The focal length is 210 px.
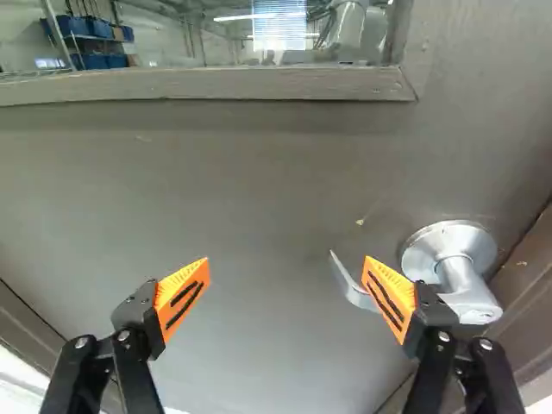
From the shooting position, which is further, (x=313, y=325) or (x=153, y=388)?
(x=313, y=325)

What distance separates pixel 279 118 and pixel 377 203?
11.9cm

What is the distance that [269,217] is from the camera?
0.744ft

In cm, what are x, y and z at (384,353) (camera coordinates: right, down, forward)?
(16.6, 22.4, 33.3)

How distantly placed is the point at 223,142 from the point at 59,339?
785mm

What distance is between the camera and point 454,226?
18.8 centimetres

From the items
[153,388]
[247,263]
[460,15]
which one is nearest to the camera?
[153,388]

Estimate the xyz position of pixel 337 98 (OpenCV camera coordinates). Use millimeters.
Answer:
(42, -90, 156)

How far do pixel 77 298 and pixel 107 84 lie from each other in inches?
17.98

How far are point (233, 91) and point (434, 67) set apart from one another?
14.7 centimetres

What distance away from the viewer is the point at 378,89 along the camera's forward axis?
148 mm

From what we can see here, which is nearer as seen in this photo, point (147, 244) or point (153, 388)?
point (153, 388)

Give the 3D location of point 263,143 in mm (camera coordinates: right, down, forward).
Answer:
(-18, -66, 186)

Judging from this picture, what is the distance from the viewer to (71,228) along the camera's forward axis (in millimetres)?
301

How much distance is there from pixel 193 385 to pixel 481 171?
2.506ft

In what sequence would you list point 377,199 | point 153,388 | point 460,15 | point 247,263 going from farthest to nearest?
point 247,263 > point 377,199 > point 460,15 > point 153,388

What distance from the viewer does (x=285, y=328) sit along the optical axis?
0.339m

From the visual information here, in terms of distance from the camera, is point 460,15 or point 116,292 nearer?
point 460,15

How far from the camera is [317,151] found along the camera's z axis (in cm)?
18.1

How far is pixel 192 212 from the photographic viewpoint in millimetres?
242

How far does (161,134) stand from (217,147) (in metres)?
0.058

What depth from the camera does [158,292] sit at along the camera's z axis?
13.0 cm

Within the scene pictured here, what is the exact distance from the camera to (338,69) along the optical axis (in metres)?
0.147
